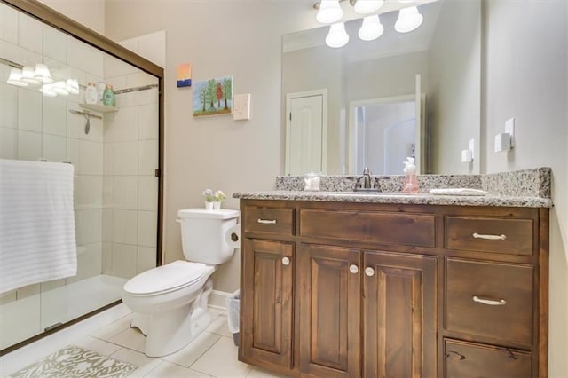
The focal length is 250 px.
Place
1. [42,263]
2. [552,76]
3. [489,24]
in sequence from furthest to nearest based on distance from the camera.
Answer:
[42,263] > [489,24] > [552,76]

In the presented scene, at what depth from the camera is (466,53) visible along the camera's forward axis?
139 centimetres

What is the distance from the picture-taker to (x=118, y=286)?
2082 mm

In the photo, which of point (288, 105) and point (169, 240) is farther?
point (169, 240)

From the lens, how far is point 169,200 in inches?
81.8

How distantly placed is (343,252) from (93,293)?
76.3 inches

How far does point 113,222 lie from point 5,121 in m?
0.97

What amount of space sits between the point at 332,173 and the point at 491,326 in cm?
103

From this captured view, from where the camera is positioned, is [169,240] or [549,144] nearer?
[549,144]

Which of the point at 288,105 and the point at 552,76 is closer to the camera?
the point at 552,76

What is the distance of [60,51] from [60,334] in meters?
1.82

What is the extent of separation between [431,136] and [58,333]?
247 cm

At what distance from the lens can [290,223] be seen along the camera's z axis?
3.75ft

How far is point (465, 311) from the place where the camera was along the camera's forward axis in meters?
0.89

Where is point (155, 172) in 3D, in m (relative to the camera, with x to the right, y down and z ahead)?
(-1.06, -0.14, 2.10)

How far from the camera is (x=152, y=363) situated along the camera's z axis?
133cm

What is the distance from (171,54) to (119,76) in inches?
18.7

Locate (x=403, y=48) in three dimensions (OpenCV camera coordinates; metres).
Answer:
(0.70, -0.83, 1.50)

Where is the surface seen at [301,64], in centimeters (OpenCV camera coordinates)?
(12, -84, 172)

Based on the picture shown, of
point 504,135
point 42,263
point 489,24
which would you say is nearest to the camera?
point 504,135

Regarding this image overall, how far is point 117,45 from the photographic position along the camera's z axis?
1.84 m

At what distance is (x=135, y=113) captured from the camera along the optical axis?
2178 mm

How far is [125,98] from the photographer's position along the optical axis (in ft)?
7.17
